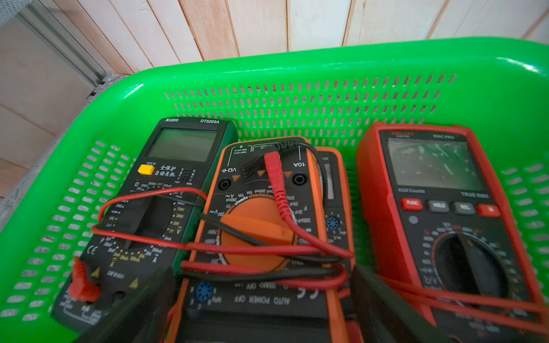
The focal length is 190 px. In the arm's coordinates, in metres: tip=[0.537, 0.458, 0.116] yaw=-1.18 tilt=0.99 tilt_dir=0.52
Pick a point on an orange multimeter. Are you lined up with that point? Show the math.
Orange multimeter: pixel (262, 225)
Where the gripper would land if it went straight down: (265, 278)
Error right in the image ≈ -0.001 m
Error up in the image ≈ 0.023 m
Image right, in the arm's axes = (cos(yaw), sin(yaw)) = (cos(-1.18), sin(-1.18)) = (0.381, -0.925)
Image up, in the arm's axes = (-sin(yaw), cos(yaw)) = (0.925, 0.381)
Move = error right * image right + error up * image up = -0.001 * (0.381, -0.925) + 0.023 * (0.925, 0.381) = (0.021, 0.010) m
New position = tip + move = (0.537, 0.458) + (0.021, 0.010) = (0.558, 0.468) m
Length of the move = sqrt(0.021^2 + 0.010^2) = 0.023 m
Lined up (within 0.02 m)? 0.023 >= 0.02, so no
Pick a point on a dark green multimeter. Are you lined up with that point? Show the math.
Dark green multimeter: pixel (155, 213)
Where the gripper would land if it went straight down: (265, 278)
Error right in the image ≈ -0.084 m
Error up in the image ≈ 0.040 m
Image right, in the arm's axes = (cos(yaw), sin(yaw)) = (cos(-1.18), sin(-1.18)) = (0.381, -0.925)
Image up, in the arm's axes = (-sin(yaw), cos(yaw)) = (0.925, 0.381)
Move = error right * image right + error up * image up = -0.084 * (0.381, -0.925) + 0.040 * (0.925, 0.381) = (0.005, 0.093) m
New position = tip + move = (0.537, 0.458) + (0.005, 0.093) = (0.542, 0.551) m
Length of the move = sqrt(0.005^2 + 0.093^2) = 0.093 m
Lined up (within 0.02 m)? 0.093 >= 0.02, so no
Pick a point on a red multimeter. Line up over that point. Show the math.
Red multimeter: pixel (439, 207)
Where the gripper would land if it went straight down: (265, 278)
Error right in the image ≈ 0.106 m
Error up in the image ≈ 0.037 m
Image right, in the arm's axes = (cos(yaw), sin(yaw)) = (cos(-1.18), sin(-1.18)) = (0.381, -0.925)
Image up, in the arm's axes = (-sin(yaw), cos(yaw)) = (0.925, 0.381)
Move = error right * image right + error up * image up = 0.106 * (0.381, -0.925) + 0.037 * (0.925, 0.381) = (0.075, -0.084) m
New position = tip + move = (0.537, 0.458) + (0.075, -0.084) = (0.612, 0.374) m
Length of the move = sqrt(0.075^2 + (-0.084)^2) = 0.113 m
Lined up before the move (within 0.02 m)? 0.113 >= 0.02, so no
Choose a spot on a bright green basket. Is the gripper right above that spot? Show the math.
Bright green basket: pixel (297, 59)
Where the gripper would land if it went straight down: (265, 278)
Error right in the image ≈ 0.028 m
Error up in the image ≈ 0.143 m
Image right, in the arm's axes = (cos(yaw), sin(yaw)) = (cos(-1.18), sin(-1.18)) = (0.381, -0.925)
Image up, in the arm's axes = (-sin(yaw), cos(yaw)) = (0.925, 0.381)
Move = error right * image right + error up * image up = 0.028 * (0.381, -0.925) + 0.143 * (0.925, 0.381) = (0.143, 0.029) m
New position = tip + move = (0.537, 0.458) + (0.143, 0.029) = (0.680, 0.487) m
Length of the move = sqrt(0.143^2 + 0.029^2) = 0.146 m
Lined up (within 0.02 m)? 0.146 >= 0.02, so no
